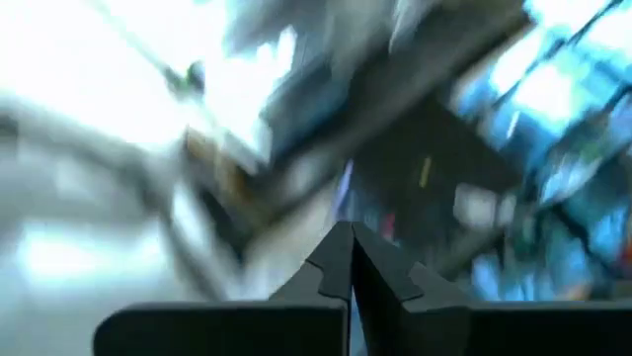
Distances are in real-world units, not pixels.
distance from the spot at pixel <417, 17> to the spot at pixel <422, 96>?
Answer:
Roughly 34.4 centimeters
Along the viewing direction, how far away is the spot at pixel <87, 134>?
Answer:
Roughly 58.9 centimeters
From where the camera sits, does the spot at pixel <287, 45> lie nearer than the spot at pixel <422, 96>?
Answer:
Yes
